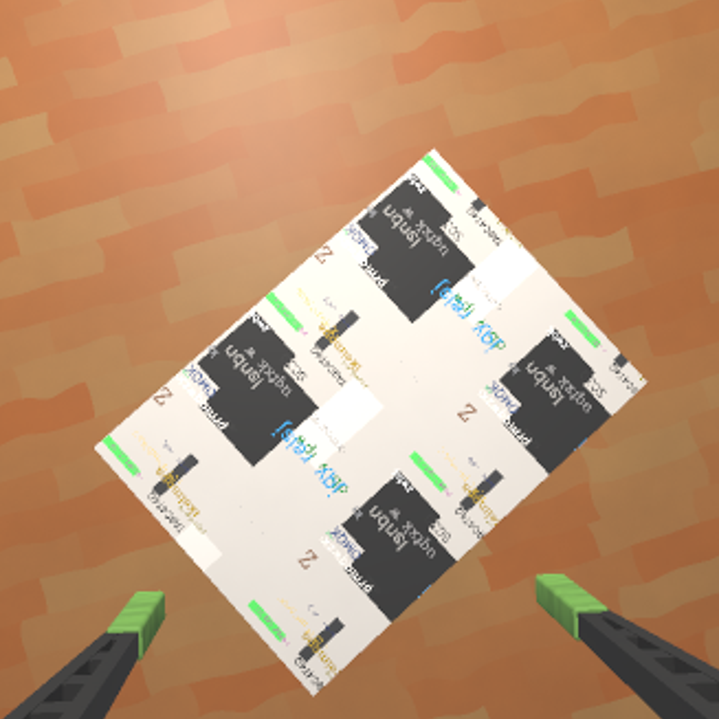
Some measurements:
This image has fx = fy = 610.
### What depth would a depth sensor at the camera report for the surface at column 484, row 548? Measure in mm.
399

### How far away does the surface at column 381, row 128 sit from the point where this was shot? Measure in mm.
414

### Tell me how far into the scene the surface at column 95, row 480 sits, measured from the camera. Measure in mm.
375

